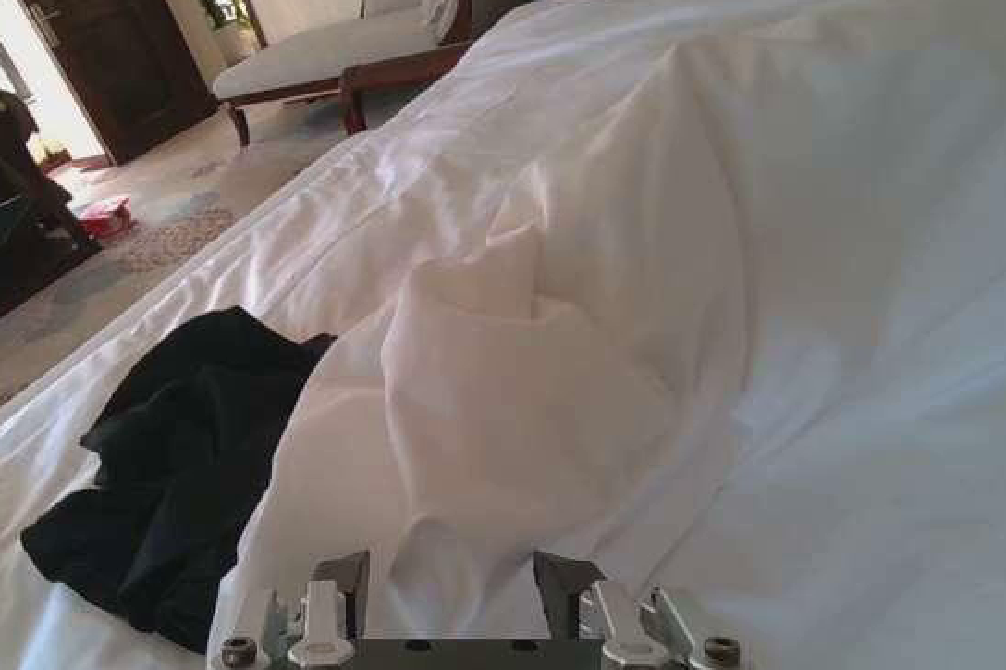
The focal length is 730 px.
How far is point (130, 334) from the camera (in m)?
0.92
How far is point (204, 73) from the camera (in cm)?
511.5
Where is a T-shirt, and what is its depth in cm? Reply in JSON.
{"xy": [178, 461], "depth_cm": 54.9}
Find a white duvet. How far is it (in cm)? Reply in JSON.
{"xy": [483, 387], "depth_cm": 23.8}
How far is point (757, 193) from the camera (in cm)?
31.4
